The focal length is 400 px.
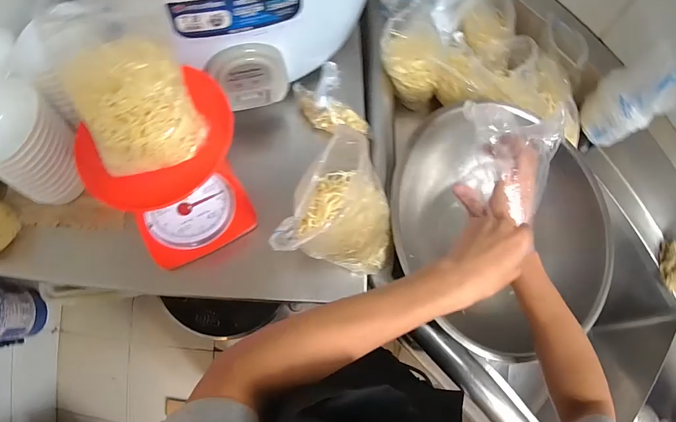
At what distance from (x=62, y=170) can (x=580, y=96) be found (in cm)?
81.5

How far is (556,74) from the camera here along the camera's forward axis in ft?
1.904

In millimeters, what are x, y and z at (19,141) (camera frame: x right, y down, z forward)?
(-327, -79, 317)

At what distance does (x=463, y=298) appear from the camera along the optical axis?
0.318 metres

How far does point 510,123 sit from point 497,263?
178mm

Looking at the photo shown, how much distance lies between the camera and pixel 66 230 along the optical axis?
46.5cm

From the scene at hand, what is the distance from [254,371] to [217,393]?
3.4 cm

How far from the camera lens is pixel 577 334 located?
356mm

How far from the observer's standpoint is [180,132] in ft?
1.086

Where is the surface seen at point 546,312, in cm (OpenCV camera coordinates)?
(22.4, 10.2, 37.4)

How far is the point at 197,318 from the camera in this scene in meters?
0.978

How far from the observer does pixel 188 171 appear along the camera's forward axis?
1.168 feet

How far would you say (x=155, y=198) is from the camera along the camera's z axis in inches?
13.43

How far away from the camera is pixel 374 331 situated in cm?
30.5

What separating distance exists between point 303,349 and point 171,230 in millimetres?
245

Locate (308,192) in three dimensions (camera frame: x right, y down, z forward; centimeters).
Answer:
(-2.6, -1.6, 35.0)
